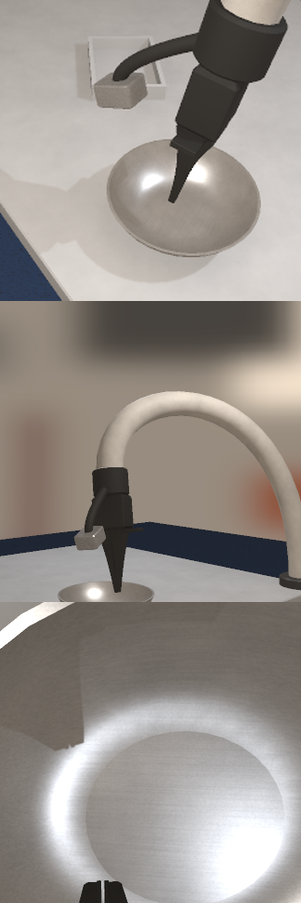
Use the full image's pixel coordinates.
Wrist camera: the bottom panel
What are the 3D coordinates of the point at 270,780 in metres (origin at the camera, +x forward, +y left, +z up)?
(0.143, -0.040, -0.009)

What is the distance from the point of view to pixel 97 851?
0.154 meters

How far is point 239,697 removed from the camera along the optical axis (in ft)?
0.429

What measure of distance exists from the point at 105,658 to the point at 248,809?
0.074 metres

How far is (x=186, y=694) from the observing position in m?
0.132

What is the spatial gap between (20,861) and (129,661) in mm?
82

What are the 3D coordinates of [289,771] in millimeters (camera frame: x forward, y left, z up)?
(142, -46, -6)

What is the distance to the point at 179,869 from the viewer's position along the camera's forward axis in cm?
15.6

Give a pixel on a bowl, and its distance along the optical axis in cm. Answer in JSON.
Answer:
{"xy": [150, 758], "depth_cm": 14.1}

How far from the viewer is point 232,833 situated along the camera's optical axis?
0.493 feet

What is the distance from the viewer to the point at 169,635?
111 millimetres

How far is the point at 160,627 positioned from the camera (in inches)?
4.24

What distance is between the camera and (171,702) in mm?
134

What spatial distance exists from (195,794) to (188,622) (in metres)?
0.062
